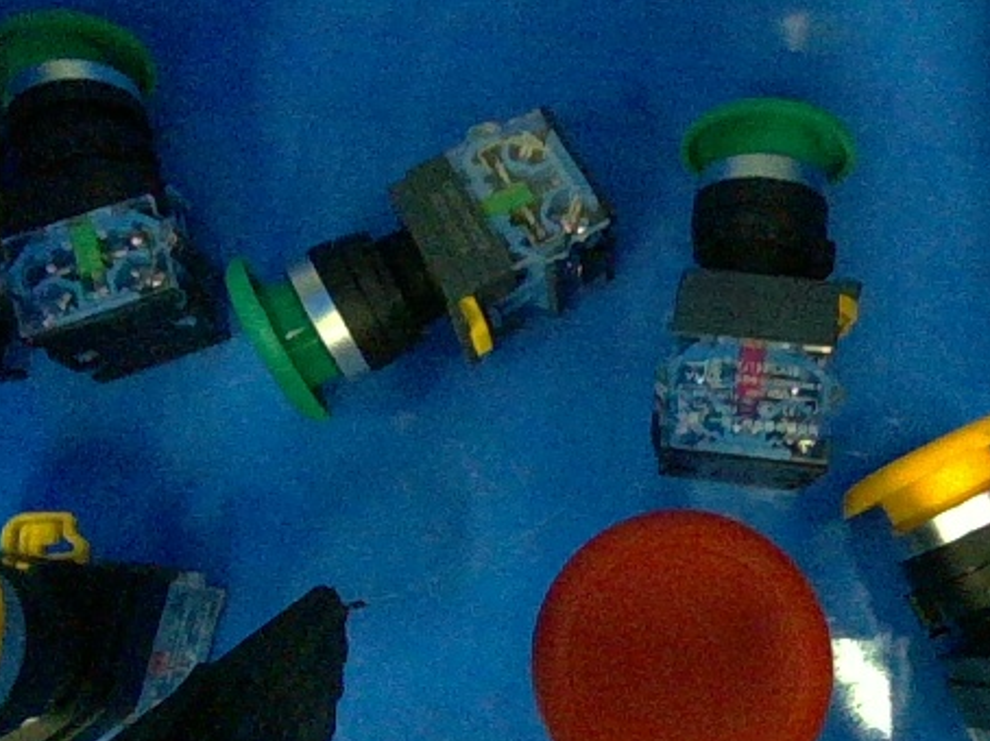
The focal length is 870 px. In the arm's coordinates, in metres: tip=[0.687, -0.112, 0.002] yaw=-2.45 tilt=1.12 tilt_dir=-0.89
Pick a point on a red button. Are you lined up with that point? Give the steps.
Red button: pixel (679, 661)
Going straight down, the gripper lands at: (678, 639)
Gap right in the picture ≈ -0.001 m
Gap up in the picture ≈ -0.002 m
Picture right, in the arm's axes = (cos(yaw), sin(yaw)) = (cos(-2.45), sin(-2.45)) = (-0.770, -0.638)
Picture up, in the arm's axes = (-sin(yaw), cos(yaw)) = (0.638, -0.770)
Move = gap right * picture right + gap up * picture up = -0.001 * (-0.770, -0.638) + (-0.002) * (0.638, -0.770) = (-0.001, 0.002) m
Goal = tip + move = (0.687, -0.112) + (-0.001, 0.002) = (0.686, -0.110) m
Length of the move = sqrt((-0.001)^2 + 0.002^2) = 0.002 m
Lined up (within 0.02 m)? 0.002 < 0.02, so yes
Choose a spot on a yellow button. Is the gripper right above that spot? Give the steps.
Yellow button: pixel (940, 480)
Going straight down, the gripper lands at: (678, 639)
Gap right in the picture ≈ 0.054 m
Gap up in the picture ≈ 0.043 m
Picture right, in the arm's axes = (cos(yaw), sin(yaw)) = (cos(-2.45), sin(-2.45)) = (-0.770, -0.638)
Picture up, in the arm's axes = (-sin(yaw), cos(yaw)) = (0.638, -0.770)
Move = gap right * picture right + gap up * picture up = 0.054 * (-0.770, -0.638) + 0.043 * (0.638, -0.770) = (-0.014, -0.068) m
Goal = tip + move = (0.687, -0.112) + (-0.014, -0.068) = (0.673, -0.180) m
Length of the move = sqrt((-0.014)^2 + (-0.068)^2) = 0.069 m
Lined up (within 0.02 m)? 0.069 >= 0.02, so no
